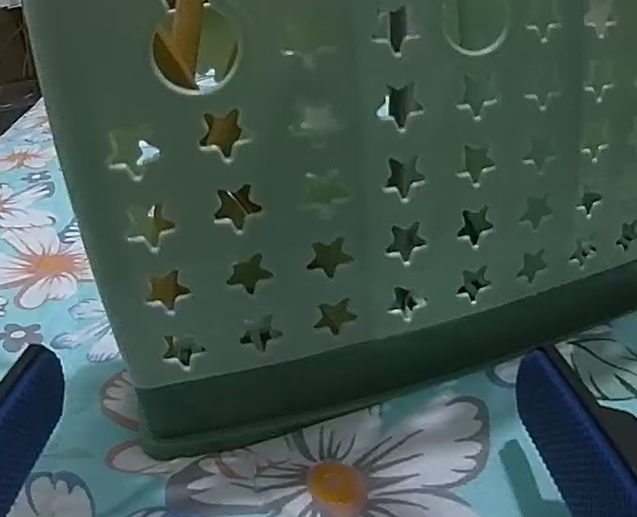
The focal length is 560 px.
Estimate how far from the lens the surface at (214, 374) is. Measure in m. Just the number. -> 0.13
So how far away from us is the surface at (129, 409) in this picture in m? Just the number. -> 0.15
depth check: the surface at (297, 467) beyond the surface at (124, 29)? True or false? -> true
The surface at (541, 372) is it farther from camera than the surface at (486, 179)? True or false? -> false
Given 0.3 m, is the surface at (120, 275) nearer the camera than that? True or false? -> true
